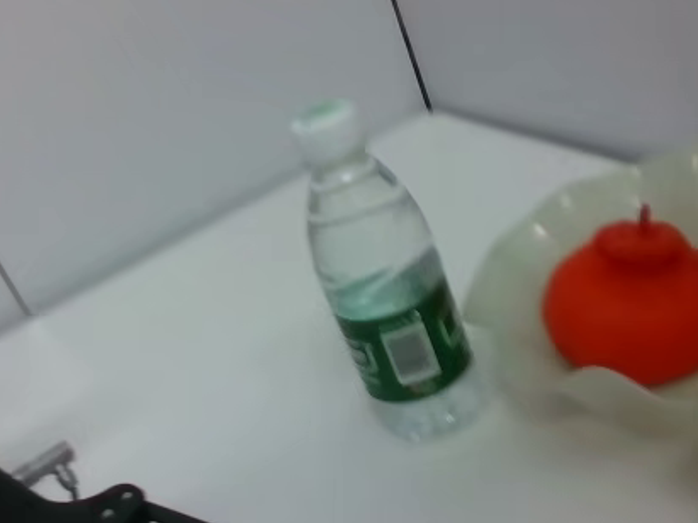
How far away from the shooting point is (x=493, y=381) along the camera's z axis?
56.3 cm

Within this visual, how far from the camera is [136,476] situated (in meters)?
0.598

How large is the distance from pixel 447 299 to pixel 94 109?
0.441 m

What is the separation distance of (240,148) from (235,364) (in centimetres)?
28.6

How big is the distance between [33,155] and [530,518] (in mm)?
539

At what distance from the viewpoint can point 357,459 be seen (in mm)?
542

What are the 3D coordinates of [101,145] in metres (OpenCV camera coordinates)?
(-0.205, -0.096, 0.852)

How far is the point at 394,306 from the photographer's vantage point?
492 mm

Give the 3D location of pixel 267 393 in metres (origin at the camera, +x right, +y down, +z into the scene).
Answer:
(-0.050, 0.081, 0.628)

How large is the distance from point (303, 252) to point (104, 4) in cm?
25.2

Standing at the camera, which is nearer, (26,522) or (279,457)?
(26,522)

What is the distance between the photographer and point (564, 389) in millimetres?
474

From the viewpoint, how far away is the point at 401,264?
0.488 meters

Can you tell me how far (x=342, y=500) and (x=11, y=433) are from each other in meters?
0.288

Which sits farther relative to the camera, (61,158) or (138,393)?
(61,158)

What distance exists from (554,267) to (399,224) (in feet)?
0.407

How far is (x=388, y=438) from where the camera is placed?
549 mm

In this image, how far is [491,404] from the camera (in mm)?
543

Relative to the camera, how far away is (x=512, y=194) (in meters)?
0.751

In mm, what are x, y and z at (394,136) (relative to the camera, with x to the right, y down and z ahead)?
(41, -113, 934)

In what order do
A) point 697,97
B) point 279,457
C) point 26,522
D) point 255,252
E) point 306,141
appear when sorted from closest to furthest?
point 26,522, point 306,141, point 279,457, point 697,97, point 255,252

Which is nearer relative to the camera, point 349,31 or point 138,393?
point 138,393

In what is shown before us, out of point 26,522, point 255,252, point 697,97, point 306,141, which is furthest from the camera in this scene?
point 255,252
